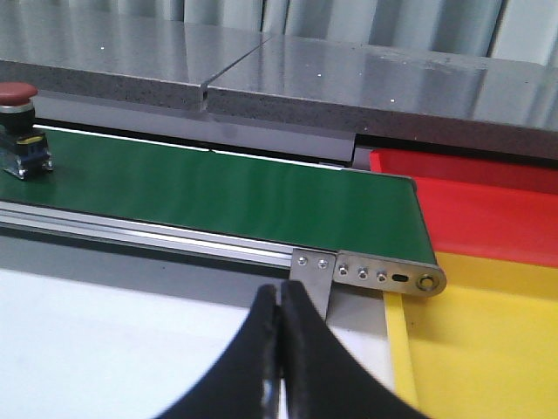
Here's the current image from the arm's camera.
**Question:** Along the direction of approach, how far does the green conveyor belt at x=207, y=191 lie ahead of the tips? Reply in plain English.
**Answer:** Along where the gripper points, the separation between its tips and the green conveyor belt at x=207, y=191 is 0.266 m.

**Question:** In the robot's wrist image, does the tool tip move up or down to aim at the red button at x=16, y=93? Reply in plain English.
**Answer:** To aim directly at the red button at x=16, y=93, the end effector must shift, in its own camera frame, up.

**Question:** Before grasping the yellow tray at x=475, y=346, what lateral and vertical alignment move is needed? Reply in plain English.
**Answer:** To point right at the yellow tray at x=475, y=346, I need to shift 0.151 m to the right and 0.155 m down.

**Question:** How far forward, along the gripper's axis, is the yellow tray at x=475, y=346 from the tips of the jaws? Reply in plain English.
**Answer:** Projected onto the approach axis, the distance from the fingertips to the yellow tray at x=475, y=346 comes to 0.179 m.

**Question:** Can you confirm the jaws are lined up with the green conveyor belt at x=207, y=191 to within 0.04 m?
**Answer:** No.

**Question:** Would moving the gripper 0.57 m in its pointing direction leave it still before the red button at x=16, y=93?
**Answer:** No.

**Question:** teleop check: sideways distance from claw to the red button at x=16, y=93? Reply in plain English.
**Answer:** Centering the tool tip on the red button at x=16, y=93 calls for a sideways translation of 0.216 m to the left.

